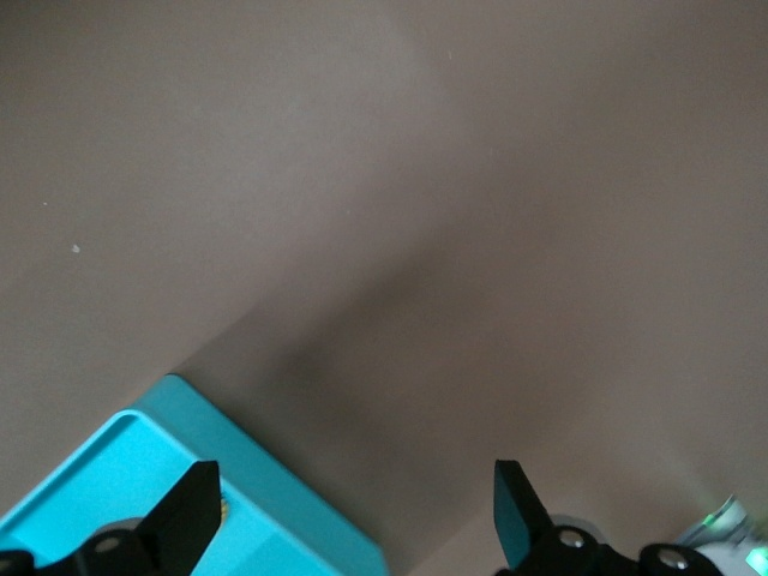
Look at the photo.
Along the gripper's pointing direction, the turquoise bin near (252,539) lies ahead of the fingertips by 0.293m.
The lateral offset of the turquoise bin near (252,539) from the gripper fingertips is 0.129m to the left.
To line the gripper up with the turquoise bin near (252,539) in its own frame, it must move 0.218m down.
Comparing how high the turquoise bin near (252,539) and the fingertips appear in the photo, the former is lower.
